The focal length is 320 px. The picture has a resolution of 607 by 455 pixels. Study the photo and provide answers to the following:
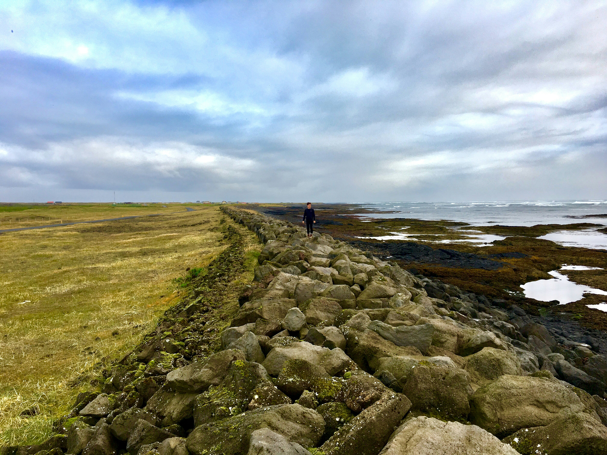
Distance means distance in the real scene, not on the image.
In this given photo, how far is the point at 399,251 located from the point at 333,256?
19706 mm

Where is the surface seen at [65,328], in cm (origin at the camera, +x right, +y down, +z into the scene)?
(-741, 315, 984)

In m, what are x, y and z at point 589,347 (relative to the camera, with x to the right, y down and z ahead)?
(10.79, 4.52, 11.91)

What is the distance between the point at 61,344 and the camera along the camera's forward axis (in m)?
8.66

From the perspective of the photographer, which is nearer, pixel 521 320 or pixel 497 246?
pixel 521 320

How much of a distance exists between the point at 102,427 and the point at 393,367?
3.82 metres

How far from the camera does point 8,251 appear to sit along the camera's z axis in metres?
25.8

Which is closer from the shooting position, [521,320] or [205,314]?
[205,314]

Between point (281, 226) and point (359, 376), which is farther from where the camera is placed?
point (281, 226)

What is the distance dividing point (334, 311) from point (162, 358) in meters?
3.26

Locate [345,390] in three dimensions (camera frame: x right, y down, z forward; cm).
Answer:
(48, 190, 367)

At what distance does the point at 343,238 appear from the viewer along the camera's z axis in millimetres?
40781

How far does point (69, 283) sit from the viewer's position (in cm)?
1538

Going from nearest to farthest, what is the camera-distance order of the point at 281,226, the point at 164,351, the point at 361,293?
1. the point at 164,351
2. the point at 361,293
3. the point at 281,226

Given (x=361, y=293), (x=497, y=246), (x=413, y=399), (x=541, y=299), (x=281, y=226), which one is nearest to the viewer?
(x=413, y=399)

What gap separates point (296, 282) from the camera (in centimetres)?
807

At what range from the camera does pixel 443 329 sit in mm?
5629

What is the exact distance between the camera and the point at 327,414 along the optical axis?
11.2ft

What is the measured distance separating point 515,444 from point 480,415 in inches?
15.6

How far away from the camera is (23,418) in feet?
17.5

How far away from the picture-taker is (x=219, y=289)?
34.0 feet

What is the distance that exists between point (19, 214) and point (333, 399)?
97248 mm

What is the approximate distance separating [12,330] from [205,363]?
9.47m
